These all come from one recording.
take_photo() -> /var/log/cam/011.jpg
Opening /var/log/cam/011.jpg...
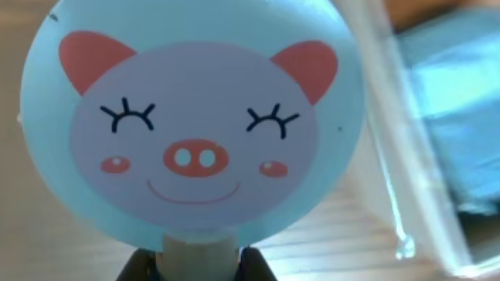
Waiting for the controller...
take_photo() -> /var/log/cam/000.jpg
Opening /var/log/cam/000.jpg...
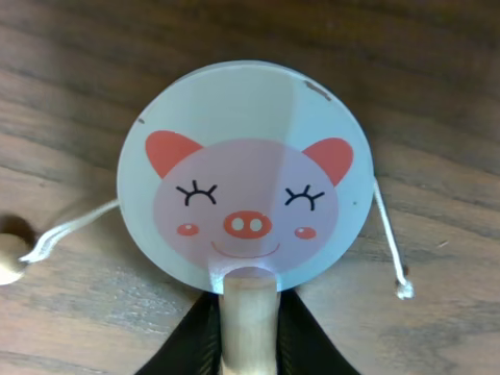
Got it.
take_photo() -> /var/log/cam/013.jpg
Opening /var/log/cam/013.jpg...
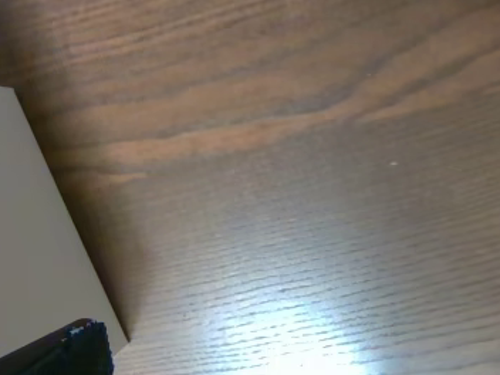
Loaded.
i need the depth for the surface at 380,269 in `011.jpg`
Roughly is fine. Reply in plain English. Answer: Estimated at 28 cm.
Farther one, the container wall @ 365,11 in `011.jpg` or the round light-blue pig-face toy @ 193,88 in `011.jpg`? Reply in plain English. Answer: The container wall is more distant.
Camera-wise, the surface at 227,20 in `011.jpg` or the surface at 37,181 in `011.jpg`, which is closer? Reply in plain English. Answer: The surface at 227,20 in `011.jpg`, by the look of it.
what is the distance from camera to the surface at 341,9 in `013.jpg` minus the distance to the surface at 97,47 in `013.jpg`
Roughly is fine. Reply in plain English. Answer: Around -4 cm, I think.
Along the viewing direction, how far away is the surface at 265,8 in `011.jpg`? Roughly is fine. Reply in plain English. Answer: Around 6 cm.
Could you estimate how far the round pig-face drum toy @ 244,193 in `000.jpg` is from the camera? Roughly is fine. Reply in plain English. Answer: 7 cm from the camera.
